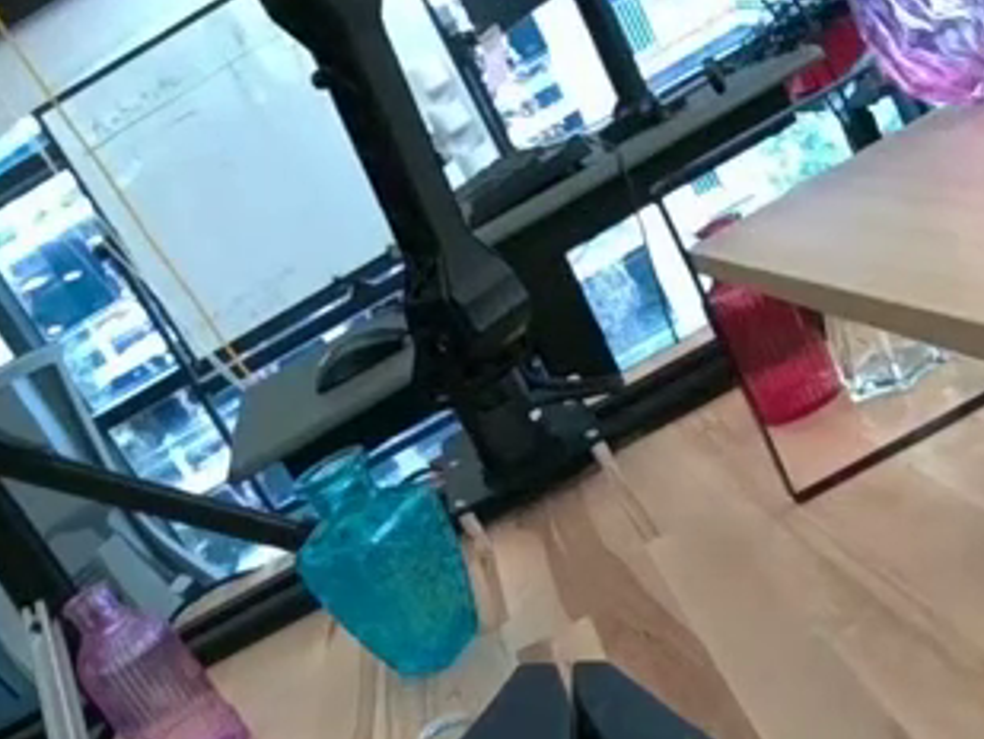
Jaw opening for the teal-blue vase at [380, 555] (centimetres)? Approx. 8.7 centimetres.
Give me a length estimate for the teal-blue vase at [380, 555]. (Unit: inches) Approx. 5.2 inches.
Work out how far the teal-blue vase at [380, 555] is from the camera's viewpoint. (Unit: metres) Approx. 0.556 metres.
